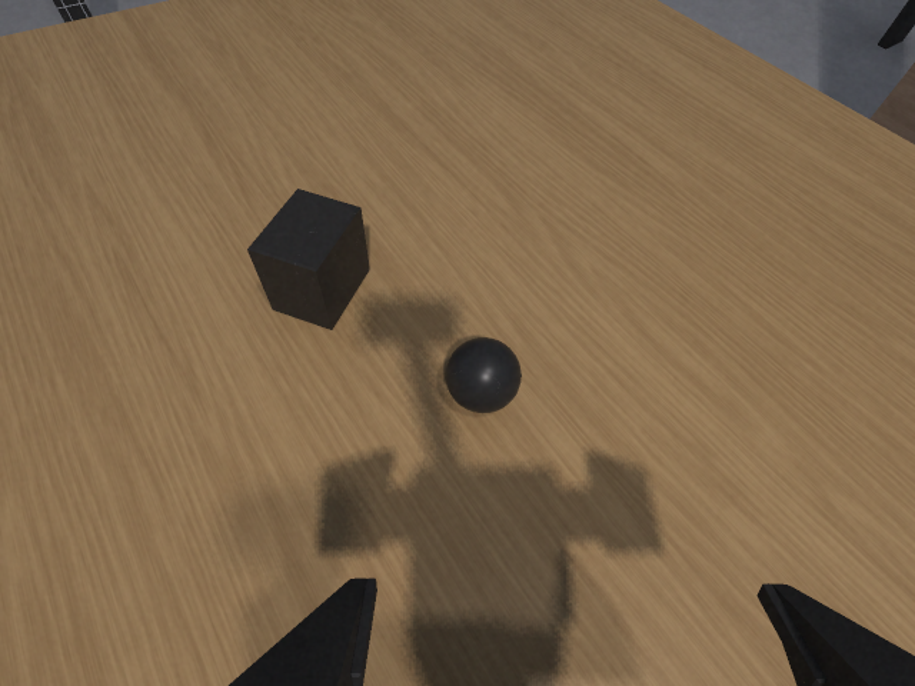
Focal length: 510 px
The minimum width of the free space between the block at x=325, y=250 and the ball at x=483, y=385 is 75mm.
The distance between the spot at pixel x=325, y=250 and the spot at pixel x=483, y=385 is 108mm.
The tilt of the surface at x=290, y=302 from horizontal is 90 degrees.
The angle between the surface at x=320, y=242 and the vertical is 90 degrees.
